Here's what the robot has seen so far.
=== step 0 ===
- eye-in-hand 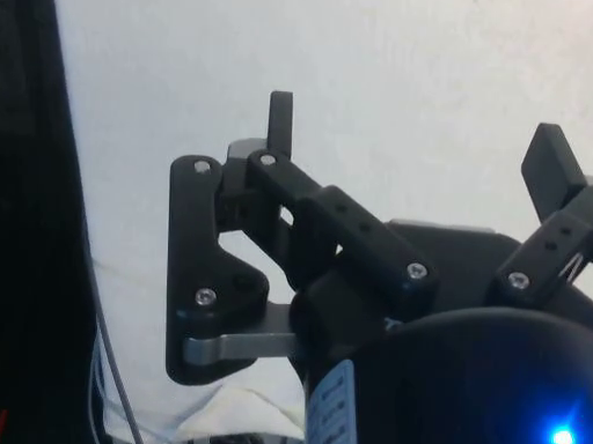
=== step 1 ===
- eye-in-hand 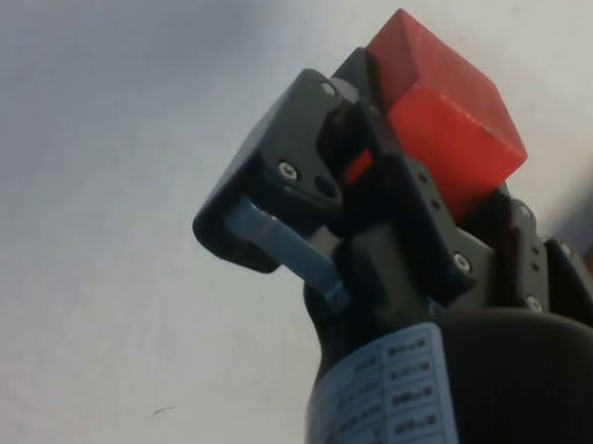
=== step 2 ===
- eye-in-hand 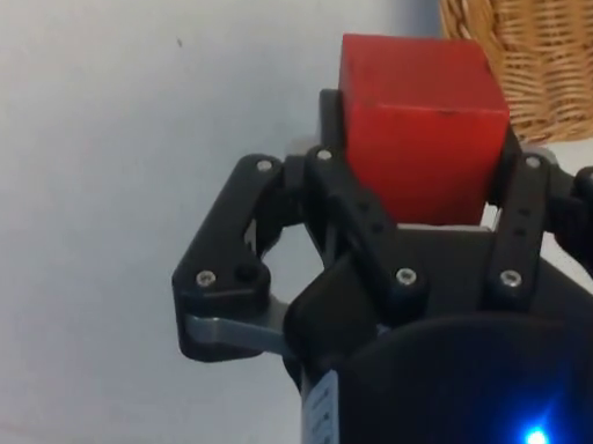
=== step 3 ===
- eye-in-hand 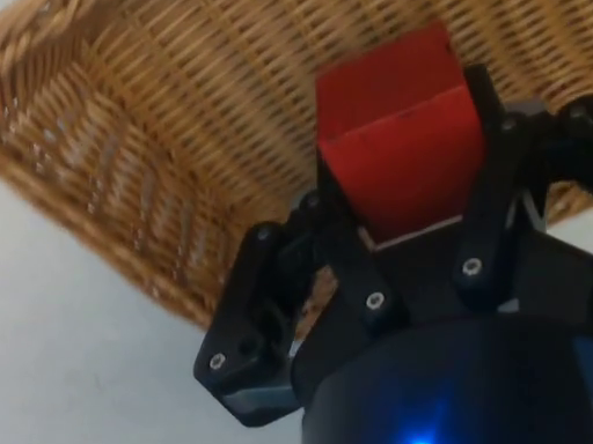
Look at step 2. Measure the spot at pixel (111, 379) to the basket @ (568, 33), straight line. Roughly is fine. 43 cm
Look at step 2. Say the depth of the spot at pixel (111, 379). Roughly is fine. 59 cm
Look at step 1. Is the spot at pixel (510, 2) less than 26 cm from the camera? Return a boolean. false
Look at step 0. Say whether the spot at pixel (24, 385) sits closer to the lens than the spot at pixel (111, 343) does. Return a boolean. false
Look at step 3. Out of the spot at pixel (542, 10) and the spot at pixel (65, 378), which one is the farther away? the spot at pixel (65, 378)
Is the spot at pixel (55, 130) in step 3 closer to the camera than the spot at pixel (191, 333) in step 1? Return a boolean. true
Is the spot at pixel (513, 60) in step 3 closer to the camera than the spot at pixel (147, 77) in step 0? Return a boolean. true
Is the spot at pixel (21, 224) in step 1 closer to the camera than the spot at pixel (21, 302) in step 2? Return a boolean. true
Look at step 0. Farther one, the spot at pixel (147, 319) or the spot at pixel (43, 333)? the spot at pixel (43, 333)
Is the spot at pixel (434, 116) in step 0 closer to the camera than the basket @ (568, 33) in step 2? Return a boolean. false
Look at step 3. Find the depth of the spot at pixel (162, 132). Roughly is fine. 32 cm
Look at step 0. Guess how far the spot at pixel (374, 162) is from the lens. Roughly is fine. 60 cm
